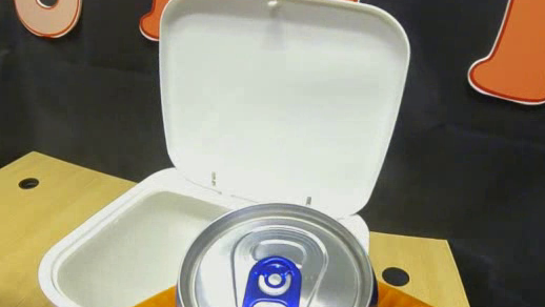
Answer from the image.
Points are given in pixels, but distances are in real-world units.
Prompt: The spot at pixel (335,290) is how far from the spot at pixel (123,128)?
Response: About 585mm.

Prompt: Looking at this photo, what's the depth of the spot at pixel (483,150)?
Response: About 443mm.

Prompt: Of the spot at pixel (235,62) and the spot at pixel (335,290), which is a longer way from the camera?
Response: The spot at pixel (235,62).

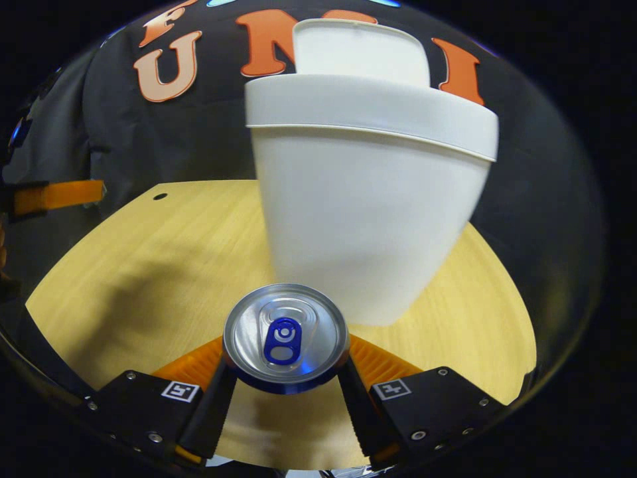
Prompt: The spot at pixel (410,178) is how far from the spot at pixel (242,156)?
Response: About 614mm.

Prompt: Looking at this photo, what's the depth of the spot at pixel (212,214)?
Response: About 424mm.

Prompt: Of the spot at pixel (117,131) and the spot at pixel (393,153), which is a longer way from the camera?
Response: The spot at pixel (117,131).

